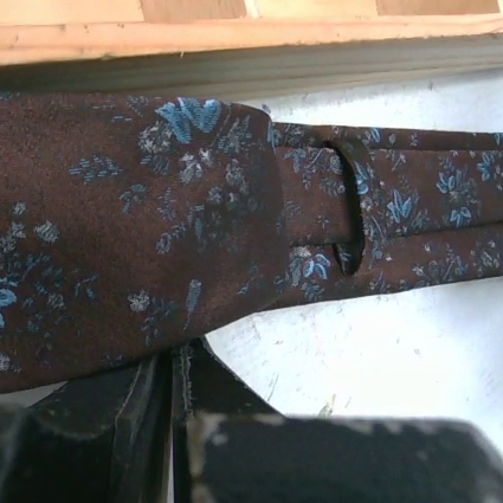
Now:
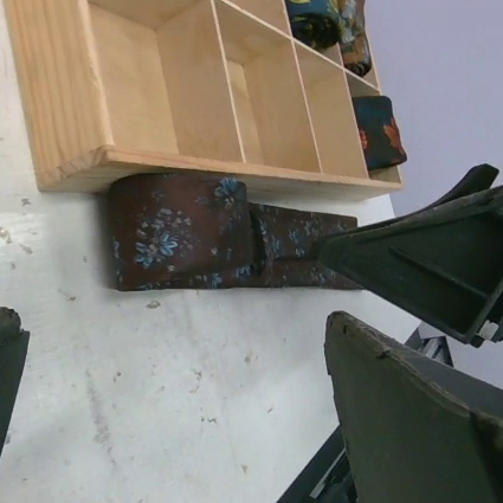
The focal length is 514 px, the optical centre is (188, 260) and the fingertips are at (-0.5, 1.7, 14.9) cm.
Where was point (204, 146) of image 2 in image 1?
out of view
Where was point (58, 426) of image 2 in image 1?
out of view
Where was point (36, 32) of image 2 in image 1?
out of view
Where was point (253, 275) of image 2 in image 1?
[338, 276]
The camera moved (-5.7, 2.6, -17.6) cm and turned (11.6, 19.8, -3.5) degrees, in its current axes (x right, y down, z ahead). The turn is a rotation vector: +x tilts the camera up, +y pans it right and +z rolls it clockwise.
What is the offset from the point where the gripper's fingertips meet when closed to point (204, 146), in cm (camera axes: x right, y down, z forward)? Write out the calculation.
In image 1: out of view, so can't triangulate
Depth by eye ≈ 31.7 cm
Right of the camera = (x − centre x) × depth / focal length = (204 − 188) × 31.7 / 514 = 1.0 cm
Down from the camera = (y − centre y) × depth / focal length = (146 − 260) × 31.7 / 514 = -7.0 cm
From the fingertips = (right, down, depth) − fingertips = (1.0, -7.0, 31.7) − (-0.5, 1.7, 14.9) = (1.5, -8.7, 16.8) cm
Is that point where the fingertips would close? no
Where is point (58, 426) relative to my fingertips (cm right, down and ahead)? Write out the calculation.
In image 1: out of view, so can't triangulate
Depth by eye ≈ 22.7 cm
Right of the camera = (x − centre x) × depth / focal length = (58 − 188) × 22.7 / 514 = -5.7 cm
Down from the camera = (y − centre y) × depth / focal length = (426 − 260) × 22.7 / 514 = 7.3 cm
From the fingertips = (right, down, depth) − fingertips = (-5.7, 7.3, 22.7) − (-0.5, 1.7, 14.9) = (-5.2, 5.6, 7.8) cm
Is that point where the fingertips would close? no
